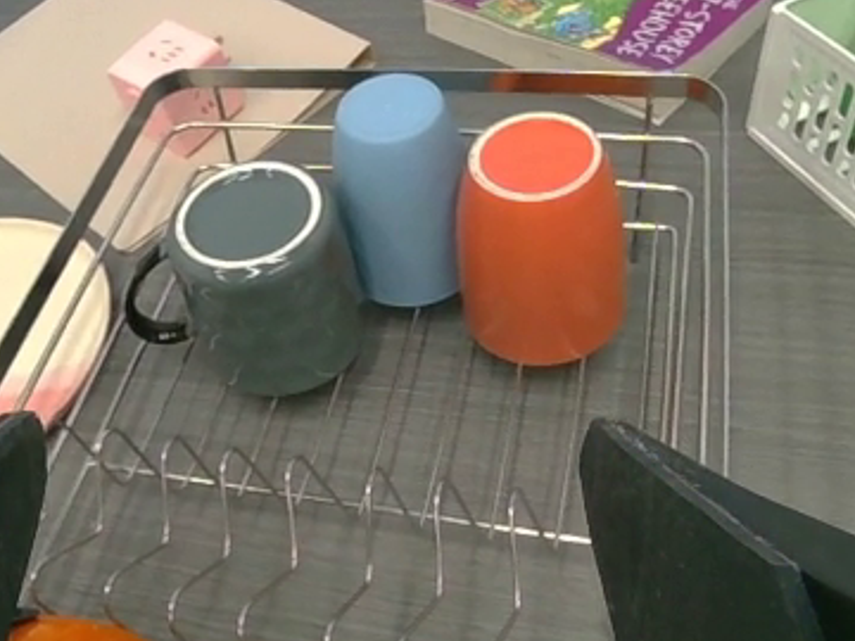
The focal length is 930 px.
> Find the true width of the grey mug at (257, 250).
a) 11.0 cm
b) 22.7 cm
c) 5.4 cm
a) 11.0 cm
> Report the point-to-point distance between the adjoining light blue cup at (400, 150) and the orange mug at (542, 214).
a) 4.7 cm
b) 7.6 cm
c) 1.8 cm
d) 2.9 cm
b) 7.6 cm
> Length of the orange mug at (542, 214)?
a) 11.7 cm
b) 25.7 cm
a) 11.7 cm
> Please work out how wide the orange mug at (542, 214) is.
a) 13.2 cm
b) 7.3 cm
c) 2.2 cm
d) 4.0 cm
b) 7.3 cm
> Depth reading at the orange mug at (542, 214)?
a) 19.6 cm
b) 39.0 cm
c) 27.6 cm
b) 39.0 cm
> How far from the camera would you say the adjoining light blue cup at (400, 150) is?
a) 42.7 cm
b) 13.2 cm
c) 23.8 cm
a) 42.7 cm
